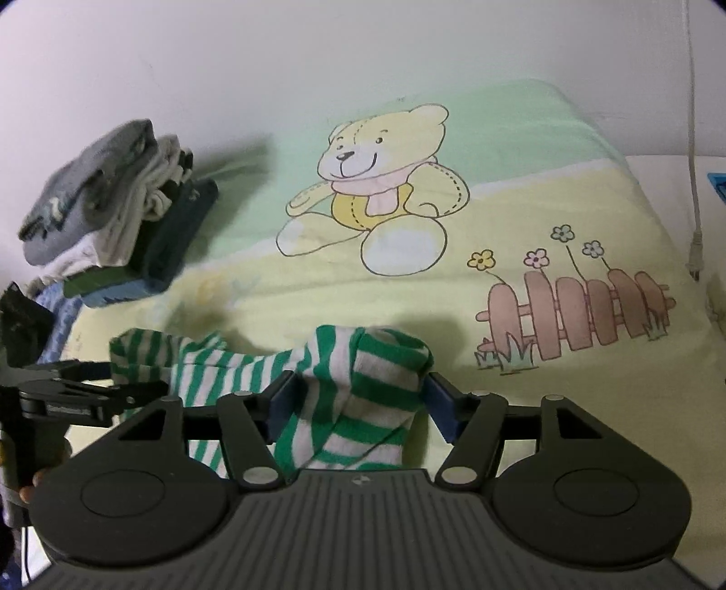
Prompt: Are the camera and the wall at pixel (318, 55) separated by more than 90 cm? Format: JSON
Response: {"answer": false}

Prompt: Give me the range from the camera to the spot at (495, 291). Answer in cm. Round it. Format: JSON
Response: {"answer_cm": 19}

Prompt: how about the spot at (424, 101), is it farther than 52 cm from the camera
Format: JSON
Response: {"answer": false}

Prompt: Find the distance between the spot at (85, 226) and the camera. Answer in cm. Round it. Format: JSON
Response: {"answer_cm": 23}

Prompt: Measure how far the spot at (563, 134) and the wall at pixel (318, 55) are from each other. Answer in cm. Round it. Format: JSON
Response: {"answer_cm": 30}

